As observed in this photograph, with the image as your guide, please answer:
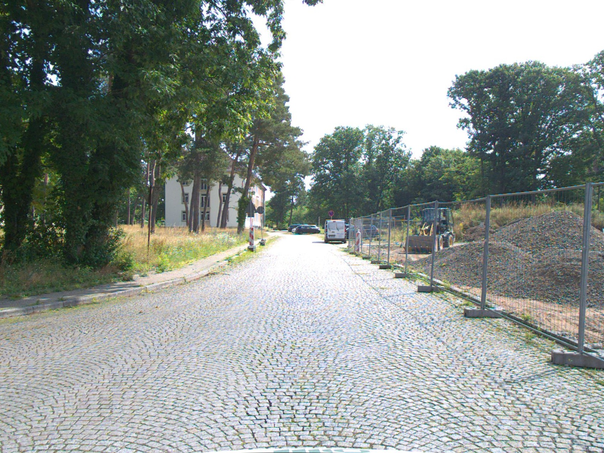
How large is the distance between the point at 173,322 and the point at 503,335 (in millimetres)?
4927

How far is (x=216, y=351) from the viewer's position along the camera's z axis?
727 cm

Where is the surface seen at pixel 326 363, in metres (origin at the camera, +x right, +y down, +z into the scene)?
(0.27, 1.45, 6.76)

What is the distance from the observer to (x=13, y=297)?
494 inches

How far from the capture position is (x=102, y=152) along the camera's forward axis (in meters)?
16.4

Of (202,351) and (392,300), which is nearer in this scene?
(202,351)

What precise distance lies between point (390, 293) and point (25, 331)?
745cm

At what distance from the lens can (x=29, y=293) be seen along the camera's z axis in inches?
517

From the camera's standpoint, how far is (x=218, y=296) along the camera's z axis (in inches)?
512

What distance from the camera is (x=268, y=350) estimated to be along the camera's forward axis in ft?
24.0

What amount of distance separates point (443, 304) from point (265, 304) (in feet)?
11.0

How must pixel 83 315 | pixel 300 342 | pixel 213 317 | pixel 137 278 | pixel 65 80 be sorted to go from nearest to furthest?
pixel 300 342
pixel 213 317
pixel 83 315
pixel 65 80
pixel 137 278

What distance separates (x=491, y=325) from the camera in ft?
30.9

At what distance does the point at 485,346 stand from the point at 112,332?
16.9 ft

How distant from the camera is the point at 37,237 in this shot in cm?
1684

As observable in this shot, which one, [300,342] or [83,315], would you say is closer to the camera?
[300,342]

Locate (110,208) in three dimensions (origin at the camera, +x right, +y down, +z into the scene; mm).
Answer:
(-5552, -495, 17515)

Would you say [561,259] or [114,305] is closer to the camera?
[114,305]

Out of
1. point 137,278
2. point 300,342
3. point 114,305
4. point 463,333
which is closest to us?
point 300,342

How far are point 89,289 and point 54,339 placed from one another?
6.42m

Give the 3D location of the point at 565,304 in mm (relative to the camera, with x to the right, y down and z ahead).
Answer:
(6210, 1741, 14498)

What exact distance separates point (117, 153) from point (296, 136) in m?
52.6

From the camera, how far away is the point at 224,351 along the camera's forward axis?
729 centimetres
